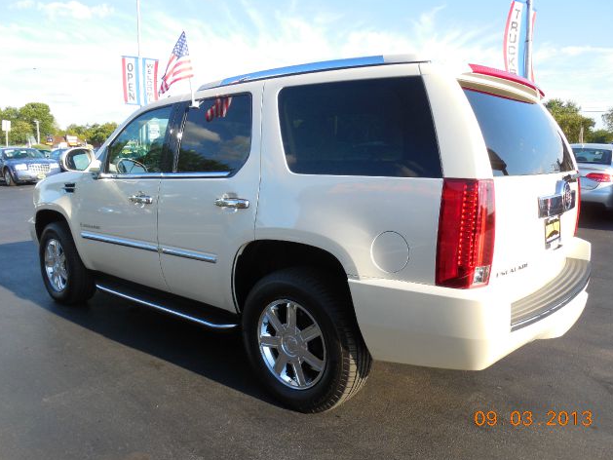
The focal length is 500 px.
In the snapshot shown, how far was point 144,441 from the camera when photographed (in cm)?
261

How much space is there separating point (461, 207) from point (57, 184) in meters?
3.88

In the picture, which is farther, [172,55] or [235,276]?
[172,55]

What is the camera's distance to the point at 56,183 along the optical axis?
15.3 feet

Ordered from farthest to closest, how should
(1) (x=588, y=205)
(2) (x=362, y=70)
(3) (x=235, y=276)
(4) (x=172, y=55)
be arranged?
(1) (x=588, y=205), (4) (x=172, y=55), (3) (x=235, y=276), (2) (x=362, y=70)

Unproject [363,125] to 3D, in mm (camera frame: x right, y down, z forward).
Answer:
(294, -544, 2598)

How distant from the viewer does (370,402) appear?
3004 mm

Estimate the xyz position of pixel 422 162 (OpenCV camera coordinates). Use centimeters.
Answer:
(55, -32, 236)

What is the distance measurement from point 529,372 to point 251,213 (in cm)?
216

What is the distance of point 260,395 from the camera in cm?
311

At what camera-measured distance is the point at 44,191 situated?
4.83 metres

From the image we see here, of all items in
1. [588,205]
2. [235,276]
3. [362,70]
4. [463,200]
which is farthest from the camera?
[588,205]

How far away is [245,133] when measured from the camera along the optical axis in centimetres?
313

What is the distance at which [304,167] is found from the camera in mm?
2789

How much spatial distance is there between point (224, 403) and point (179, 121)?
197cm

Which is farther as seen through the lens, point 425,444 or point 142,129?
point 142,129

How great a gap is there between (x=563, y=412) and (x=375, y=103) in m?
2.06

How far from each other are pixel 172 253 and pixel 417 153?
6.27 feet

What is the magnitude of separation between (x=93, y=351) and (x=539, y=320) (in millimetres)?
3109

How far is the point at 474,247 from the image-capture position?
2259mm

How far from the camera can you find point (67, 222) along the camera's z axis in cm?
462

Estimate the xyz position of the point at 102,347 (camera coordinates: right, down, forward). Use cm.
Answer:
(-158, 91, 387)

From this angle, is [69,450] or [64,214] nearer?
[69,450]
